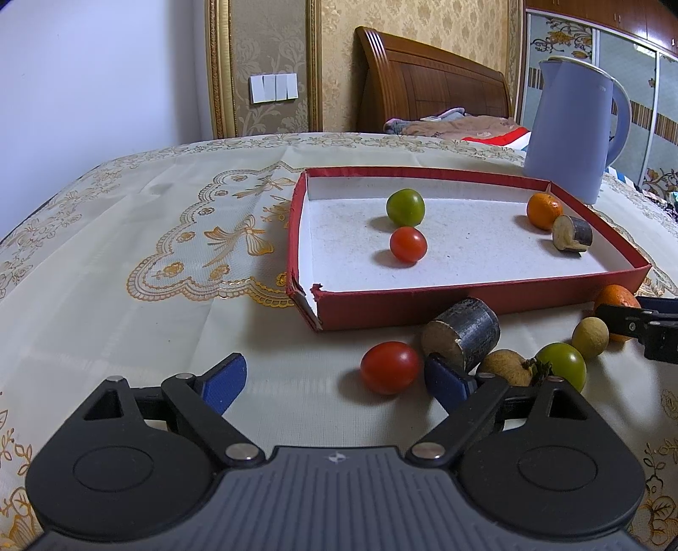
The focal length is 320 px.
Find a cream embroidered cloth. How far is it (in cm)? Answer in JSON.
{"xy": [170, 254], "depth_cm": 24.4}
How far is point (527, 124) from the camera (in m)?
2.745
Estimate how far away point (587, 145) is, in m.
0.340
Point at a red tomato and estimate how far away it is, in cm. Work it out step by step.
Position in the image: (408, 244)
Endpoints: (394, 231), (421, 258)
Apparent size = √((421 - 394)² + (258 - 231)²) = 38 px
True size ≈ 2.7 cm
Depth = focal length · true size / apparent size = 320 · 2.7 / 38 = 22.7 cm
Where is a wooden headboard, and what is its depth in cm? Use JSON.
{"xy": [432, 80], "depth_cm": 127.3}
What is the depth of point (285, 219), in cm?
28.4
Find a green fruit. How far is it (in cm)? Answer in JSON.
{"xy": [405, 207], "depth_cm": 26.1}
